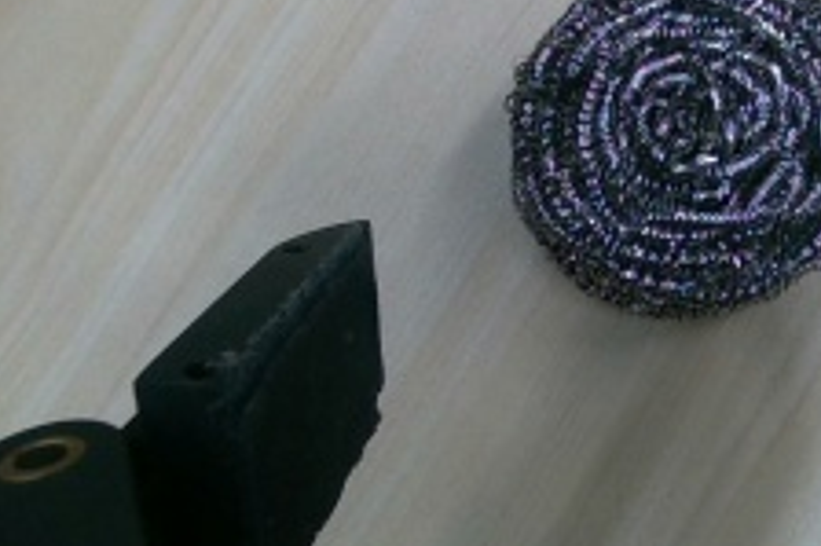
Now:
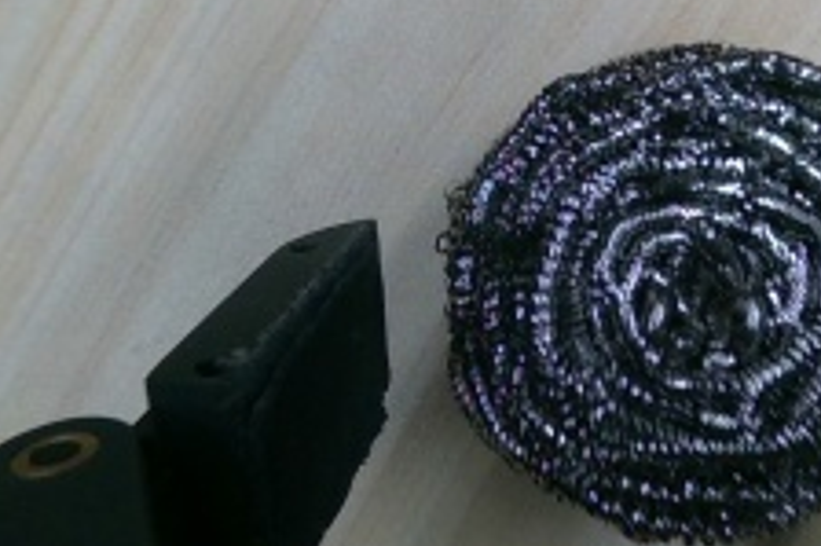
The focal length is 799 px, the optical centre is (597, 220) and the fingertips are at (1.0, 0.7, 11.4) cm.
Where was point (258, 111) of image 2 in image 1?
[363, 39]
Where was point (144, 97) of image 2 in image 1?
[278, 24]
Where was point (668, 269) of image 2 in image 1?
[673, 98]
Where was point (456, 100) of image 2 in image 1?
[514, 32]
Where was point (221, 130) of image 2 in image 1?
[334, 52]
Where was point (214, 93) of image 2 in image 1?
[331, 23]
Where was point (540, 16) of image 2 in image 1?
out of view
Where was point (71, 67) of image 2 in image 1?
[223, 3]
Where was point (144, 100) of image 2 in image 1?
[278, 26]
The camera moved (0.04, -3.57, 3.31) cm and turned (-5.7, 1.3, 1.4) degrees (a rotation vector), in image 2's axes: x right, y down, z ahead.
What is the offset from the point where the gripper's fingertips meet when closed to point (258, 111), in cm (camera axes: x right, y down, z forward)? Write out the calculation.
Match in image 1: (363, 39)
Lens distortion: small
With the camera's turn undone = (363, 39) rotated by (5.7, -1.3, -1.4) degrees = (331, -42)
Shift in y = -42 - 111 = -153 px
Pixels from centre = -42 - 220 = -262 px
Depth = (focal length * move down - pixels from centre * move ahead) / shift = (799 * (-3.57) - (-262) * 3.31) / (-153) = (-2852.43 - (-867.22)) / (-153) = -1985.21 / (-153) = 13.0 cm
Right of the camera = (x - centre x) * depth / focal length = (258 - 597) * 13.0 / 799 = -5.5 cm
Down from the camera = (y - centre y) * depth / focal length = (111 - 220) * 13.0 / 799 = -1.8 cm
Offset = (right, down, depth) - fingertips = (-5.5, -1.8, 13.0) - (1.0, 0.7, 11.4) = (-6.5, -2.5, 1.6) cm
Would closing now pinch that exact spot? no
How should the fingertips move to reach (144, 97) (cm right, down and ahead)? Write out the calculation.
Match in image 1: (278, 24)
Lens distortion: small
With the camera's turn undone = (278, 24) rotated by (5.7, -1.3, -1.4) degrees = (241, -57)
Shift in y = -57 - 97 = -154 px
Pixels from centre = -57 - 220 = -277 px
Depth = (focal length * move down - pixels from centre * move ahead) / shift = (799 * (-3.57) - (-277) * 3.31) / (-154) = (-2852.43 - (-916.87)) / (-154) = -1935.56 / (-154) = 12.6 cm
Right of the camera = (x - centre x) * depth / focal length = (144 - 597) * 12.6 / 799 = -7.1 cm
Down from the camera = (y - centre y) * depth / focal length = (97 - 220) * 12.6 / 799 = -1.9 cm
Offset = (right, down, depth) - fingertips = (-7.1, -1.9, 12.6) - (1.0, 0.7, 11.4) = (-8.1, -2.6, 1.2) cm
Would closing now pinch that exact spot? no
